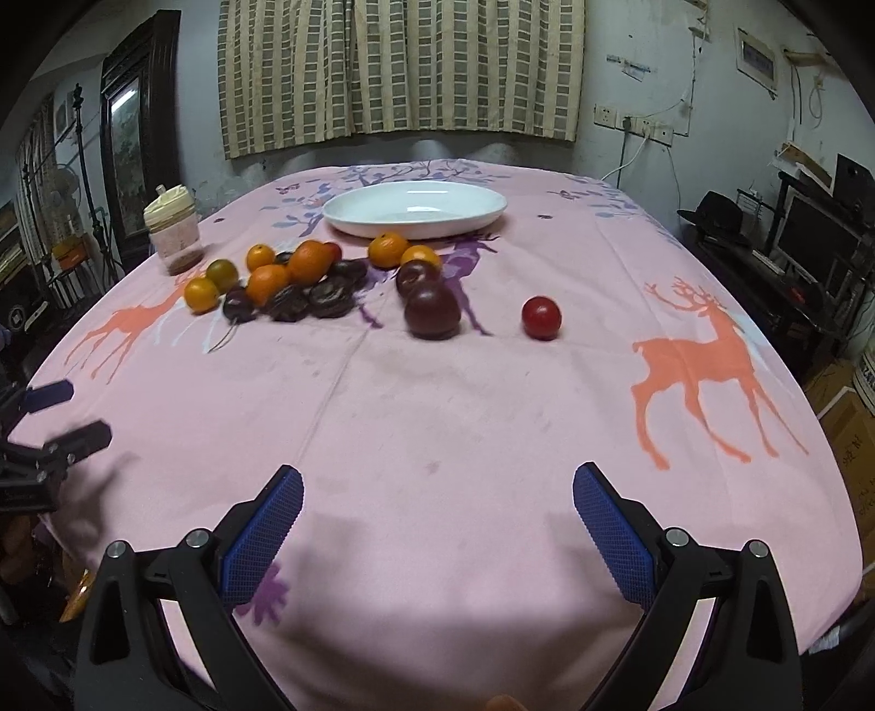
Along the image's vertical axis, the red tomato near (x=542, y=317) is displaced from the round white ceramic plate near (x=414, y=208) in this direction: down.
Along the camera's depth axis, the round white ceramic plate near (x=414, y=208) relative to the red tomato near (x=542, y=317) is farther.
